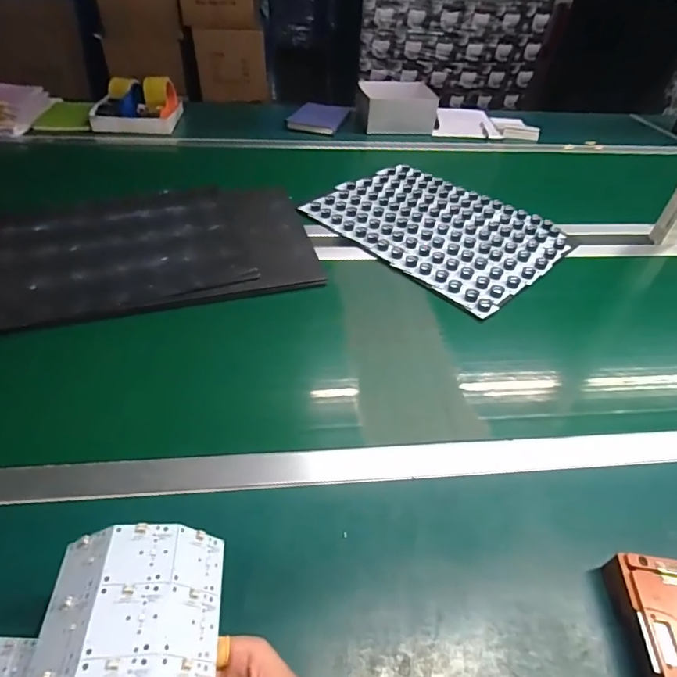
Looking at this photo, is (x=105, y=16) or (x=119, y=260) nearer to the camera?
(x=119, y=260)

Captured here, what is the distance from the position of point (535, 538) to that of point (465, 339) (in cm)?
30.4

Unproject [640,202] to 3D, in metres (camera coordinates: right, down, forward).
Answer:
(0.771, -0.346, 1.149)

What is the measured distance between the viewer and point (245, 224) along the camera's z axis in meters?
0.863

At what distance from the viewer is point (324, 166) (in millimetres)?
1308

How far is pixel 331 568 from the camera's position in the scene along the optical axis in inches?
17.55

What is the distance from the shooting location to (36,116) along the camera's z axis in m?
1.190

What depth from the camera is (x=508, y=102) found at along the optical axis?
2.433m

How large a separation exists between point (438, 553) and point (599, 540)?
0.589 ft

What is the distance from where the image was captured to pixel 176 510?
0.470 meters

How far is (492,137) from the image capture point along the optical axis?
4.260 feet

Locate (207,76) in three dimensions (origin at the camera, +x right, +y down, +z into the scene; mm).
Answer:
(-685, -1373, 2358)

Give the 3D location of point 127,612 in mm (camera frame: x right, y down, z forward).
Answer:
(-144, 187, 307)

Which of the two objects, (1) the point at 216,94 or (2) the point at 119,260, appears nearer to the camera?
(2) the point at 119,260

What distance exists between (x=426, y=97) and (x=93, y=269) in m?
1.007

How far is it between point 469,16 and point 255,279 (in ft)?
6.880

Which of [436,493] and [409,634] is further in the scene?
[436,493]

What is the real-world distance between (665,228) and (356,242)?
61.7 cm

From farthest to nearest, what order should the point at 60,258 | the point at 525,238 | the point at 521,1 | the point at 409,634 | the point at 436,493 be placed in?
the point at 521,1 > the point at 525,238 > the point at 60,258 > the point at 436,493 > the point at 409,634

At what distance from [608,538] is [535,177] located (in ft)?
3.565

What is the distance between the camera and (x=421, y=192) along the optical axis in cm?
100.2

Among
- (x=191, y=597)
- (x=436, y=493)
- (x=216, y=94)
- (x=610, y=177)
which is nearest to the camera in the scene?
(x=191, y=597)

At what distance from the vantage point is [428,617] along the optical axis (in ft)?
1.377
